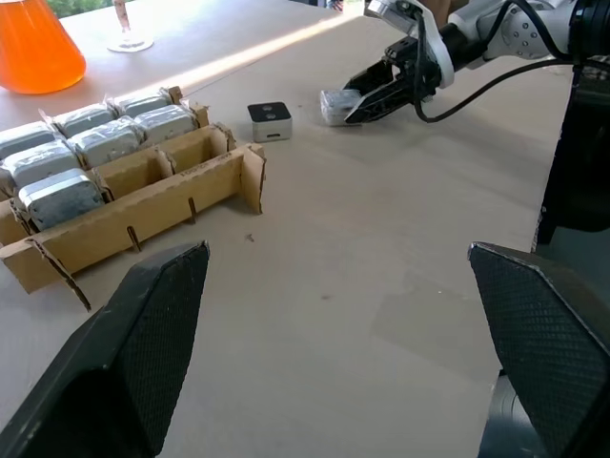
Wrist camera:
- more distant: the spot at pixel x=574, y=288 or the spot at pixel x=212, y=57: spot at pixel x=212, y=57
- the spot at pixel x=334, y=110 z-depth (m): 0.37
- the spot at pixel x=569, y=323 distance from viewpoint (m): 0.06
